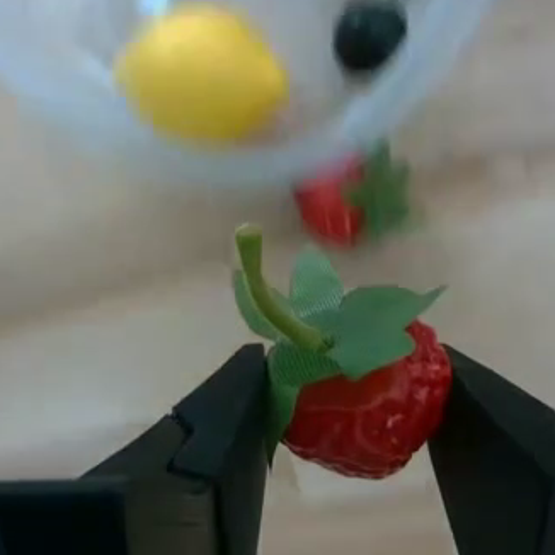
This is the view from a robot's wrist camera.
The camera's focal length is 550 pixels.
1. Would the yellow lemon make it through a 9 cm-wide passage? Yes or no?
yes
2. In terms of distance to the camera, which is greater: the yellow lemon or the red strawberry at pixel column 363, row 423?
yellow lemon
